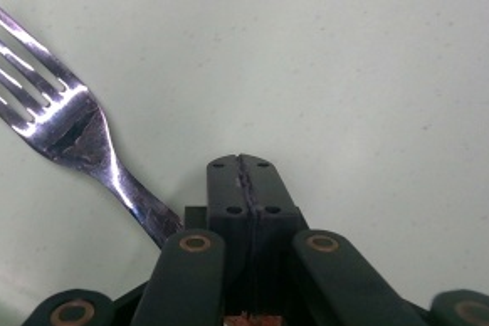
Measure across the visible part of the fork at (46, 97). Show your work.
True size ≈ 2.5 cm
Edges: (15, 131), (70, 73)
Size in the image = √((70 - 15)² + (131 - 73)²) = 80 px
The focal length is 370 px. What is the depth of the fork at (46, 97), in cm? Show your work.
Distance = focal length × true size / size in the image = 370 × 2.5 / 80 = 11.6 cm
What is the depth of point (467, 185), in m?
0.113
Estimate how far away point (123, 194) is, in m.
0.112
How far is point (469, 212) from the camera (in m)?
0.113
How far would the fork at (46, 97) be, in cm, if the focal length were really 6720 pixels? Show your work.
Distance = focal length × true size / size in the image = 6720 × 2.5 / 80 = 210.0 cm
